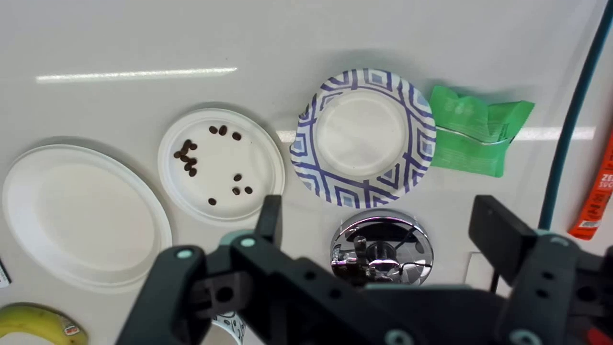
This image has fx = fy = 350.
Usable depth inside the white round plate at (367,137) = 3.6 centimetres
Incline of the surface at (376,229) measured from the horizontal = 9°
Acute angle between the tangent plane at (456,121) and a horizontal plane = 20°
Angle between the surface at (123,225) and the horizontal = 1°
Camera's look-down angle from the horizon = 66°
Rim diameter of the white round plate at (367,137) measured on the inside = 13.2 centimetres
